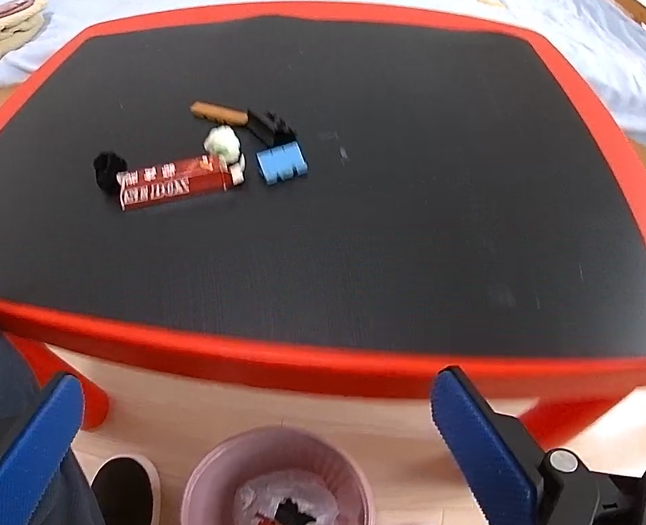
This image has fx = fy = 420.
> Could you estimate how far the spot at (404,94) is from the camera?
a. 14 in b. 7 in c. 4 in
a.
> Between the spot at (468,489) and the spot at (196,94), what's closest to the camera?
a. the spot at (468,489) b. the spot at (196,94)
b.
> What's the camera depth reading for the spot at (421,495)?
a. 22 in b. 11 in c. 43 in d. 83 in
a.
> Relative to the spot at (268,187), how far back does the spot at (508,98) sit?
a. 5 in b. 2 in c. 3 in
c.
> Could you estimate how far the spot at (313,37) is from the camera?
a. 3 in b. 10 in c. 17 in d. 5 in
c.
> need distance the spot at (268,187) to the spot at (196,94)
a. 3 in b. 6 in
b.
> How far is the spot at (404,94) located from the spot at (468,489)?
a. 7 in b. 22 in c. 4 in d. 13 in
b.
